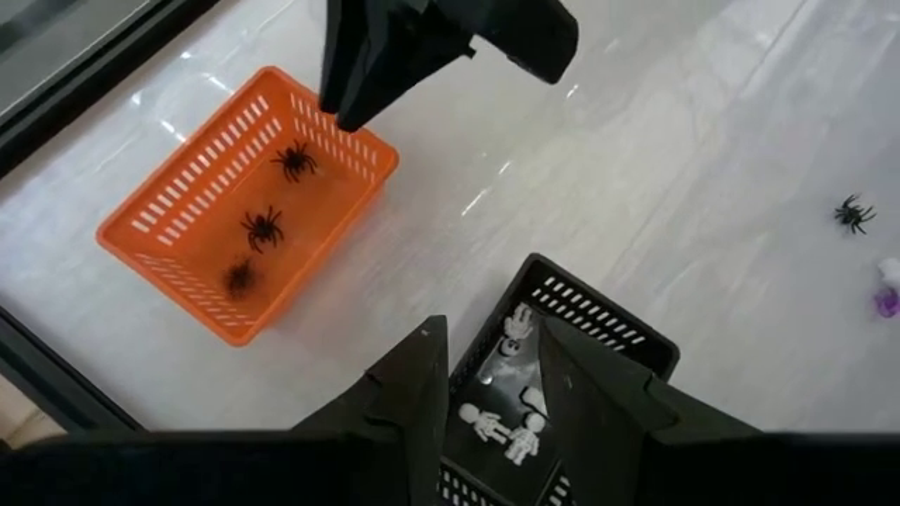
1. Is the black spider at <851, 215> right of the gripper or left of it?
Right.
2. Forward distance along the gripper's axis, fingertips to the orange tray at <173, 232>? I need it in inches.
7.7 in.
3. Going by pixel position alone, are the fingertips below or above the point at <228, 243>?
Below.
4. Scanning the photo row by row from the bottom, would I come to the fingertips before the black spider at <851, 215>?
Yes.
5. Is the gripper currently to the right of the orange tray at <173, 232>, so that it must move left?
Yes.
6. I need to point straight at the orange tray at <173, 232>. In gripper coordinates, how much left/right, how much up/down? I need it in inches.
7.9 in left, then 1.3 in down.
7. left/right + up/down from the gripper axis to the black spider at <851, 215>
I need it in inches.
12.6 in right, then 1.6 in down.
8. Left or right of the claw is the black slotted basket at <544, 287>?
Right.
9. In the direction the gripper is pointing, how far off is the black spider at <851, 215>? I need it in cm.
26.9 cm.
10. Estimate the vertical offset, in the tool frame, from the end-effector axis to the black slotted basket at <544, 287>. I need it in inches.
2.7 in down.
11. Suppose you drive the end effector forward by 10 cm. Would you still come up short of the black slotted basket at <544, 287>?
Yes.
